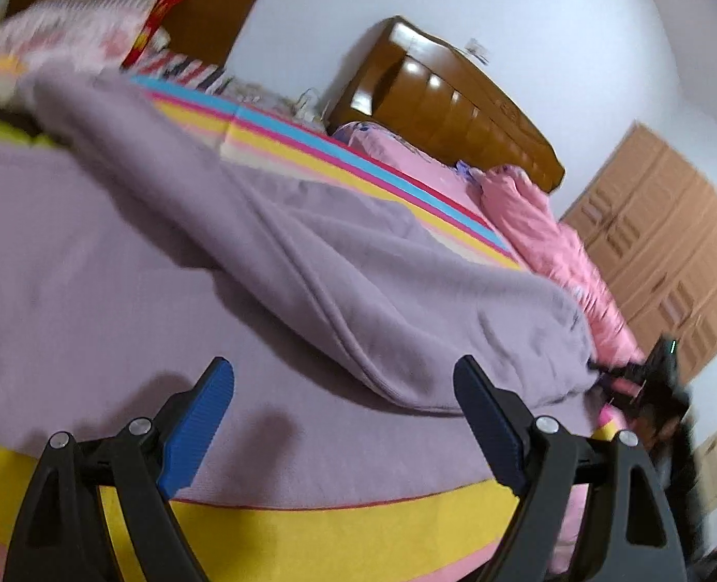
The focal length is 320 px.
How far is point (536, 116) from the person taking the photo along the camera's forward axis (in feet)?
6.022

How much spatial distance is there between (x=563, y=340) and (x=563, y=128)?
250.9cm

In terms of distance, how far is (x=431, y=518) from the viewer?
0.150 m

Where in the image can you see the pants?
(139, 258)

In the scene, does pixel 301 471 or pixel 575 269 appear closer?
pixel 301 471

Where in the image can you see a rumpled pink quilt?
[553,243]

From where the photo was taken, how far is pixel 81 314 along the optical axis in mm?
118

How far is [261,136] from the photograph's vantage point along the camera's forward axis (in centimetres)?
38.3

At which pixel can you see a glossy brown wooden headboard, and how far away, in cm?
(450, 103), 152.2 cm

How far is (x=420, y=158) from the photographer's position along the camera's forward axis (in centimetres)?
142.4

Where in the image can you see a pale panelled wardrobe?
(667, 248)

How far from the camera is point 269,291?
0.171 metres

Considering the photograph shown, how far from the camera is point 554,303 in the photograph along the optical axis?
1.315 ft

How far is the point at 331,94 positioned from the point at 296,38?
1.243ft

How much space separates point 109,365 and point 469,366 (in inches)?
6.05

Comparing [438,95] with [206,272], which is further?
[438,95]

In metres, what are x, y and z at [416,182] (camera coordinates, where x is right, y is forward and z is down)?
(0.121, 0.633, -0.225)

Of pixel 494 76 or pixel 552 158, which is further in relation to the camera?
pixel 552 158

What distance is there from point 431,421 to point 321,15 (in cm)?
170.9

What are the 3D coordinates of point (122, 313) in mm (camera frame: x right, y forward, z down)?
(-123, 135, 13)

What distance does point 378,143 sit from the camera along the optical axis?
1.201m
